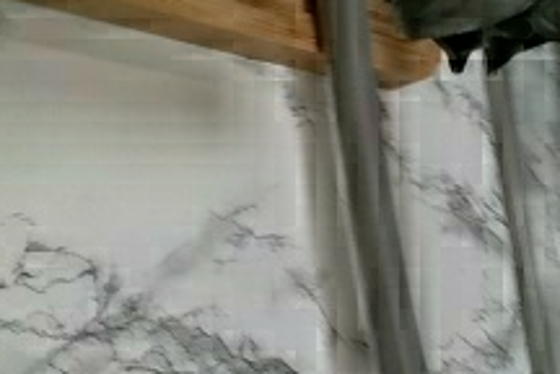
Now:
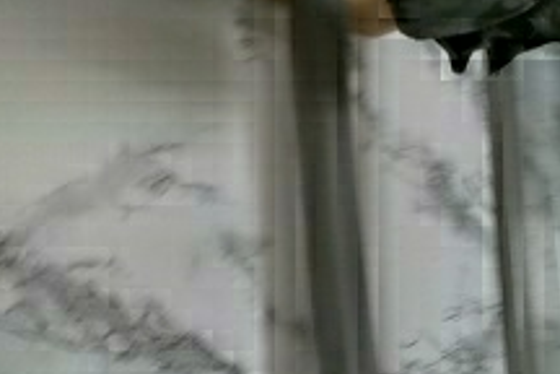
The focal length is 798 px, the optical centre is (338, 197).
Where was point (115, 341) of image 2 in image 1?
[223, 369]
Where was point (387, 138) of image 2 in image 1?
[414, 173]
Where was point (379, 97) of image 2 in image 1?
[404, 140]
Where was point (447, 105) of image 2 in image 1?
[460, 137]
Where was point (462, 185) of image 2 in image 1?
[480, 204]
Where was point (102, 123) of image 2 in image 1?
[196, 196]
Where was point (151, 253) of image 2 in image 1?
[242, 296]
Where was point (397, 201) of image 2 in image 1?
[427, 226]
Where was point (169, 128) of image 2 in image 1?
[246, 192]
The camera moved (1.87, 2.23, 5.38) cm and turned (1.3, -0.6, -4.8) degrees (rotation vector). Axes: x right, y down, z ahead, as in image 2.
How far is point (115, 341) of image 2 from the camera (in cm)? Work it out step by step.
Same point in image 1: (223, 369)
Lens distortion: small
Without the rotation = (223, 369) rotated by (-1.3, 0.6, 4.8) degrees = (216, 378)
Disparity in x = 216 − 115 = 101 px
Pixels from centre = 216 − 338 = -122 px
Depth = (focal length × move right − pixels from centre × move ahead) ÷ disparity = (798 × 1.87 − (-122) × 5.38) ÷ 101 = (1492.26 − (-656.36)) ÷ 101 = 2148.62 ÷ 101 = 21.3 cm
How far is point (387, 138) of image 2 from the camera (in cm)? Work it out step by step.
Same point in image 1: (414, 173)
Lens distortion: small
Without the rotation = (414, 173) rotated by (-1.3, 0.6, 4.8) degrees = (423, 198)
Disparity in y = 198 − 138 = 60 px
Pixels from centre = 198 − 197 = 1 px
Depth = (focal length × move down − pixels from centre × move ahead) ÷ disparity = (798 × 2.23 − 1 × 5.38) ÷ 60 = (1779.54 − 5.38) ÷ 60 = 1774.16 ÷ 60 = 29.6 cm
